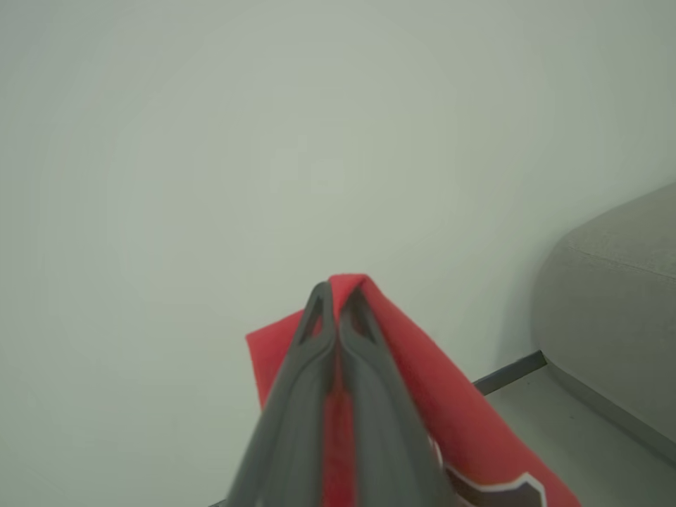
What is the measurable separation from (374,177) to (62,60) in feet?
1.338

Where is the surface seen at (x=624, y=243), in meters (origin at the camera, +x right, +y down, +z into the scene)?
(0.407, -0.013, 0.474)

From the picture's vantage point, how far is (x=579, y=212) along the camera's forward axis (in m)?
0.642

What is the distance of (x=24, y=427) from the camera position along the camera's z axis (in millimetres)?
483

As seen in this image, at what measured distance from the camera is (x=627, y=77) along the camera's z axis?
57.9 cm

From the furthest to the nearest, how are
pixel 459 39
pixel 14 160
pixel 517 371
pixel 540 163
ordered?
1. pixel 517 371
2. pixel 540 163
3. pixel 459 39
4. pixel 14 160

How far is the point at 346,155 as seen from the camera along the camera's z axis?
496mm

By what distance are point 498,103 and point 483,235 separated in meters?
0.217

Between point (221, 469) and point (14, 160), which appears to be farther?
point (221, 469)

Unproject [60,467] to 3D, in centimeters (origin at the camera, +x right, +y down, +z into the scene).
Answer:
(-42.2, 32.5, 51.4)

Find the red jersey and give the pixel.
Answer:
[441,416]

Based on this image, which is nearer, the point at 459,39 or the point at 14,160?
the point at 14,160

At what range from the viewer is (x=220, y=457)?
0.587 m

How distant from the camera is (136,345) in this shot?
49.4cm

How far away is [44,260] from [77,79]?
228 mm

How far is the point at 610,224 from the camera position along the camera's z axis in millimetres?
525

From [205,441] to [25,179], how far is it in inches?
18.11

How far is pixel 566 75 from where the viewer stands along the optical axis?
1.796 feet
